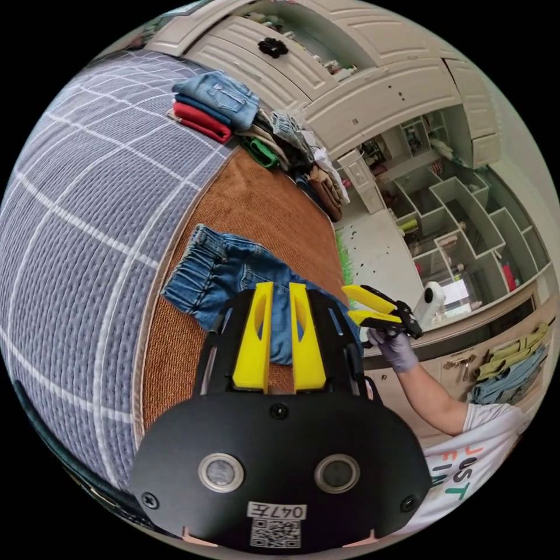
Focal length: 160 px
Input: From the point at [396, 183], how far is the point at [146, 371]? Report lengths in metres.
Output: About 3.522 metres.
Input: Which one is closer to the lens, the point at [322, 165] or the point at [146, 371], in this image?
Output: The point at [146, 371].
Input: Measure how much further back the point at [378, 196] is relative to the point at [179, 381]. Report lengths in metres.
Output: About 1.716 metres.
